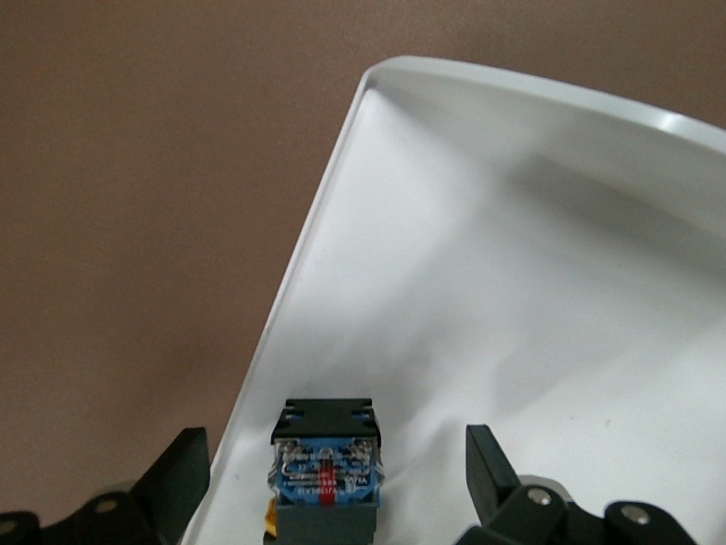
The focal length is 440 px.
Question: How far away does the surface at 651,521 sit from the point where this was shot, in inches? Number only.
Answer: 4

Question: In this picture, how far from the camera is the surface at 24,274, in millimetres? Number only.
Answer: 230

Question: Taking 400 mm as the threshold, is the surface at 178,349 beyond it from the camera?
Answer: nope

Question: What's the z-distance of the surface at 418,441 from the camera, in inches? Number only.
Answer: 7

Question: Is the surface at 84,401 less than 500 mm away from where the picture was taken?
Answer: yep

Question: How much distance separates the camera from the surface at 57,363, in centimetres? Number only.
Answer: 24

